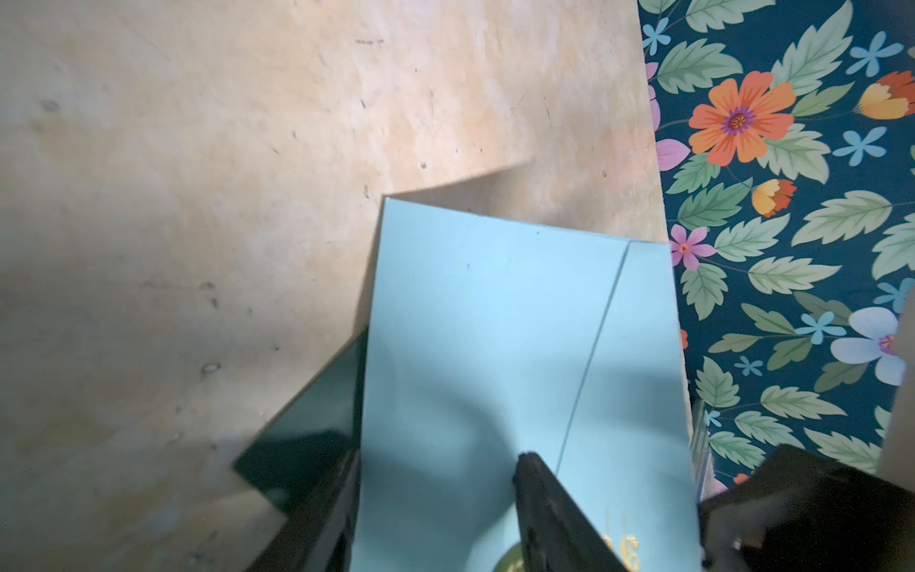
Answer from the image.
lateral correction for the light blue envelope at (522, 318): right
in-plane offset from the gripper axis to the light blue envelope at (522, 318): right 2.4 cm; up 3.6 cm
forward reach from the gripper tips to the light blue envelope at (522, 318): 2.1 cm
